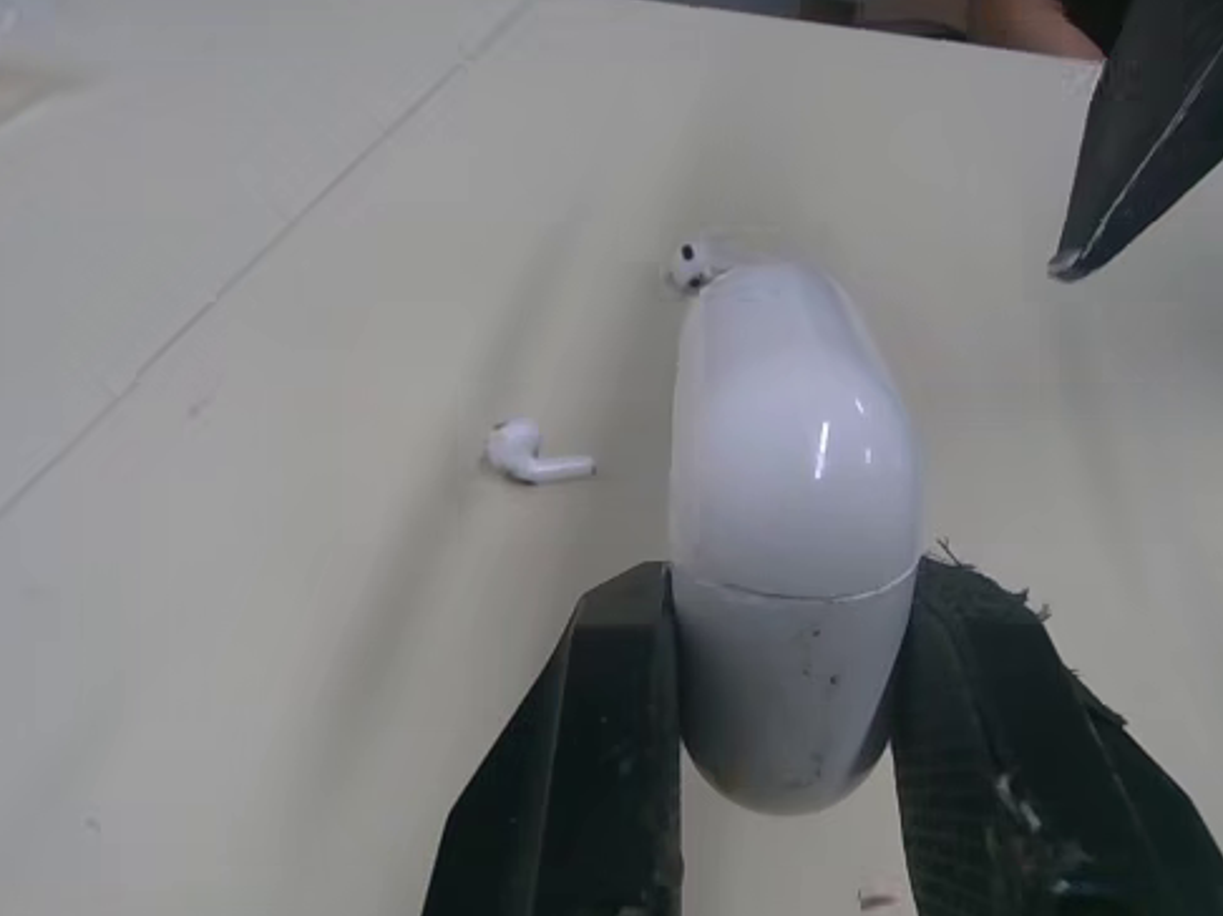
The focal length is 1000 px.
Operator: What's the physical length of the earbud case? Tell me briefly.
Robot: close to 4.9cm
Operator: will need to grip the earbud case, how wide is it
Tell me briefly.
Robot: Around 2.0cm across.
